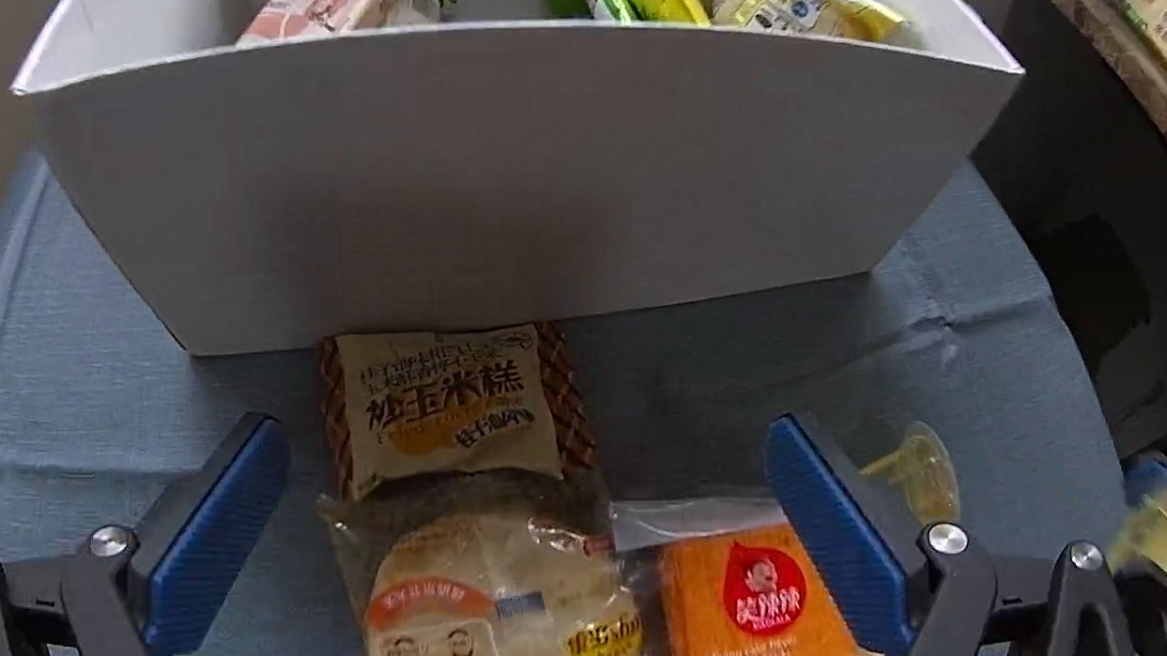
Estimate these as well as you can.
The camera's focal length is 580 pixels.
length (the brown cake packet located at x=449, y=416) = 80 mm.
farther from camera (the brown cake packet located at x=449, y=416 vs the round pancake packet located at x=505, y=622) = The brown cake packet.
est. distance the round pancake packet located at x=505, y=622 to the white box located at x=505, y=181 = 112 mm.
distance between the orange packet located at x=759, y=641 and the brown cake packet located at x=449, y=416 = 109 mm.
